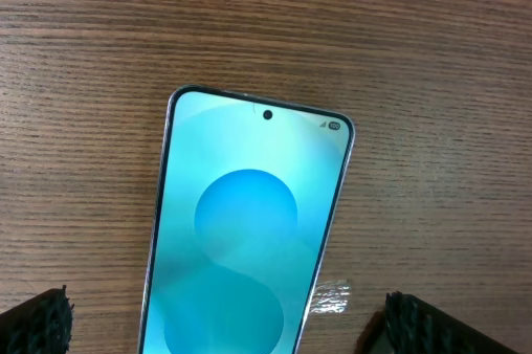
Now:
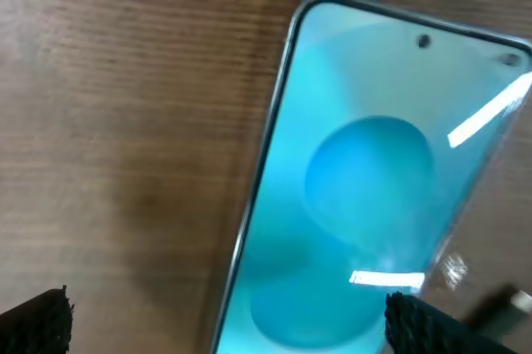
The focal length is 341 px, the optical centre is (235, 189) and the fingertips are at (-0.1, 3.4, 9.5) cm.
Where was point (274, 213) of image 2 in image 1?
[173, 248]
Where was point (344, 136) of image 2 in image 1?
[222, 185]
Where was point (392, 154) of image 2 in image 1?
[262, 196]
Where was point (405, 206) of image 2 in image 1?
[281, 236]
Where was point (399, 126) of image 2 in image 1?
[263, 175]
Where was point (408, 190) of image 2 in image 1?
[280, 224]
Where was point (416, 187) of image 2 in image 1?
[286, 222]
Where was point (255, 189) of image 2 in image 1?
[156, 226]
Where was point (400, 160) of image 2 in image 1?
[269, 201]
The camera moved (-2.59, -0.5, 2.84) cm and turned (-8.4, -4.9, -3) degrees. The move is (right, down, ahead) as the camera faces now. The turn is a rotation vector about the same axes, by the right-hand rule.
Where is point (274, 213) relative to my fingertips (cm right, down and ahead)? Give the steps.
Same point in image 1: (173, 248)
Lens distortion: small
Without the rotation = (173, 248) rotated by (8.4, 4.9, 3) degrees = (202, 195)
Parallax in x = 202 − 274 = -72 px
Pixels from centre = 202 − 235 = -33 px
Depth = (focal length × move right − pixels from centre × move ahead) ÷ parallax = (341 × (-2.59) − (-33) × 2.84) ÷ (-72) = (-883.19 − (-93.72)) ÷ (-72) = -789.47 ÷ (-72) = 11.0 cm
Right of the camera = (x − centre x) × depth ÷ focal length = (274 − 235) × 11.0 ÷ 341 = 1.3 cm
Down from the camera = (y − centre y) × depth ÷ focal length = (213 − 189) × 11.0 ÷ 341 = 0.8 cm
From the fingertips = (right, down, depth) − fingertips = (1.3, 0.8, 11.0) − (-0.1, 3.4, 9.5) = (1.4, -2.6, 1.5) cm
Between the fingers? no
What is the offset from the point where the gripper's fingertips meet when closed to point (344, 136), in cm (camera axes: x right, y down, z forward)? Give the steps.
Same point in image 1: (222, 185)
Lens distortion: small
Without the rotation = (222, 185) rotated by (8.4, 4.9, 3) degrees = (253, 135)
Parallax in x = 253 − 344 = -91 px
Pixels from centre = 253 − 235 = 18 px
Depth = (focal length × move right − pixels from centre × move ahead) ÷ parallax = (341 × (-2.59) − 18 × 2.84) ÷ (-91) = (-883.19 − 51.12) ÷ (-91) = -934.31 ÷ (-91) = 10.3 cm
Right of the camera = (x − centre x) × depth ÷ focal length = (344 − 235) × 10.3 ÷ 341 = 3.3 cm
Down from the camera = (y − centre y) × depth ÷ focal length = (136 − 189) × 10.3 ÷ 341 = -1.6 cm
From the fingertips = (right, down, depth) − fingertips = (3.3, -1.6, 10.3) − (-0.1, 3.4, 9.5) = (3.4, -5.0, 0.8) cm
Between the fingers? no
